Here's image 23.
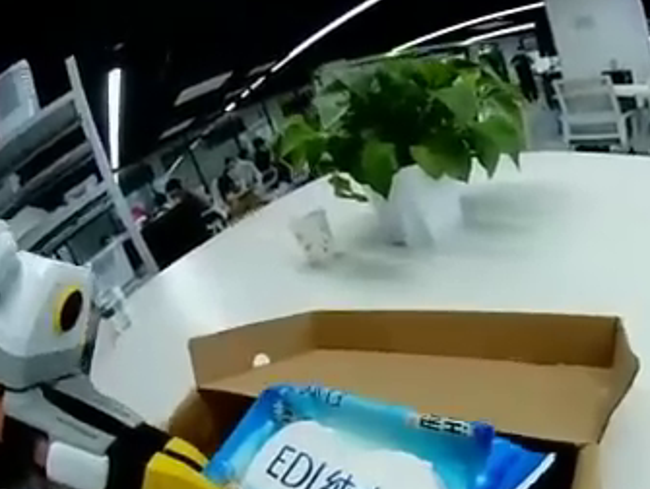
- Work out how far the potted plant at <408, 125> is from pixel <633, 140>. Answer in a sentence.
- Pixel <633, 140> lies at a distance from the potted plant at <408, 125> of about 296.4 centimetres.
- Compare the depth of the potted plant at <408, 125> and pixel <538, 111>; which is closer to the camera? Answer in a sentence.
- Of the two, the potted plant at <408, 125> and pixel <538, 111>, the one nearest the camera is the potted plant at <408, 125>.
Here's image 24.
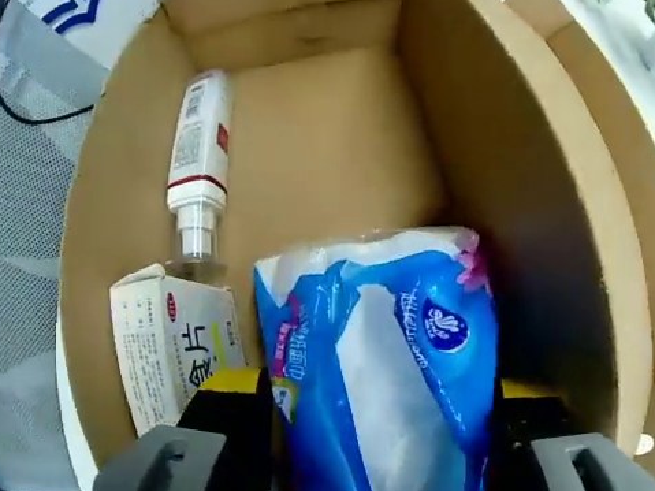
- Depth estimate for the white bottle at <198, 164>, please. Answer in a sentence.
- The distance from the camera to the white bottle at <198, 164> is 13.1 centimetres.
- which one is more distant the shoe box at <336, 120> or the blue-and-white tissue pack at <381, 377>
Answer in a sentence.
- Measured from the camera, the farther of the shoe box at <336, 120> and the blue-and-white tissue pack at <381, 377> is the shoe box.
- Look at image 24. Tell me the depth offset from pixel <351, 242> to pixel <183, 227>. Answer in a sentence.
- The additional distance from the camera to pixel <183, 227>, beyond pixel <351, 242>, is 3.1 centimetres.
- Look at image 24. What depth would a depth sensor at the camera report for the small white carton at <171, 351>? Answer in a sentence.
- The depth of the small white carton at <171, 351> is 8.0 centimetres.
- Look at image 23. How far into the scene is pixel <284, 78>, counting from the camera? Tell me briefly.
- The range from the camera to pixel <284, 78> is 603.3 centimetres.
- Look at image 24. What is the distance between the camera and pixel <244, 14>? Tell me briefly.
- The depth at pixel <244, 14> is 12.9 centimetres.
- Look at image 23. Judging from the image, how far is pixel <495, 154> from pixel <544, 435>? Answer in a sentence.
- Taking depth into account, pixel <495, 154> and pixel <544, 435> are 53.7 centimetres apart.
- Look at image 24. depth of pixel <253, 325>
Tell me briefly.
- Pixel <253, 325> lies at roughly 13.8 centimetres from the camera.
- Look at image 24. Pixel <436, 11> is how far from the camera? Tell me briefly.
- The depth at pixel <436, 11> is 9.8 centimetres.
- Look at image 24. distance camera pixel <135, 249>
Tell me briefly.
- Pixel <135, 249> appears at a camera distance of 10.6 centimetres.
